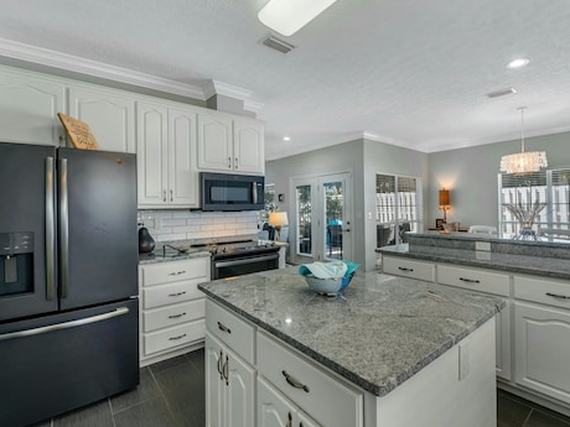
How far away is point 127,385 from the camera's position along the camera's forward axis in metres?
2.23

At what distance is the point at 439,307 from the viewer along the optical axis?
3.89ft

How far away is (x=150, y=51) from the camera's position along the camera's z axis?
2.61 meters

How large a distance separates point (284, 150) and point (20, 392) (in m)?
5.59

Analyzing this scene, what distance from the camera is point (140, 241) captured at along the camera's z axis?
287cm

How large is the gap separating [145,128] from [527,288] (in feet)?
10.8

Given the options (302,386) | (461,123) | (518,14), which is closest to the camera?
(302,386)

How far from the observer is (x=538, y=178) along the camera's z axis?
4769mm

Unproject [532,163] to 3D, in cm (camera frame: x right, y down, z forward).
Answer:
(329, -66, 361)

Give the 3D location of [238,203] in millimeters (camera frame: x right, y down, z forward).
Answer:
(-475, -104, 3322)

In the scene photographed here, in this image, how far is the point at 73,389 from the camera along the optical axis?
6.72 feet

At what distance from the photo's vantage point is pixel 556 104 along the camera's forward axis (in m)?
3.46

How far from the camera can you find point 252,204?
3.40 meters

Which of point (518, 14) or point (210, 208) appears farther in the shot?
point (210, 208)

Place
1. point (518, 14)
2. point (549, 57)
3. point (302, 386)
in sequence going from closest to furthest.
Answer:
1. point (302, 386)
2. point (518, 14)
3. point (549, 57)

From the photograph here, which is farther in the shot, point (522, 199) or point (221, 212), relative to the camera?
point (522, 199)

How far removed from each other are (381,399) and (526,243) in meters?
2.20

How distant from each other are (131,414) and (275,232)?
190 inches

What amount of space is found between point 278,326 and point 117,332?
166 centimetres

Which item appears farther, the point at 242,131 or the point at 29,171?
the point at 242,131

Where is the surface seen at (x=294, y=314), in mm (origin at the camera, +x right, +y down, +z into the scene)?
(47, 403, 1168)

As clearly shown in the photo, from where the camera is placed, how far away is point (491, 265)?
1923mm

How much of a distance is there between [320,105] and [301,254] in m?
3.54
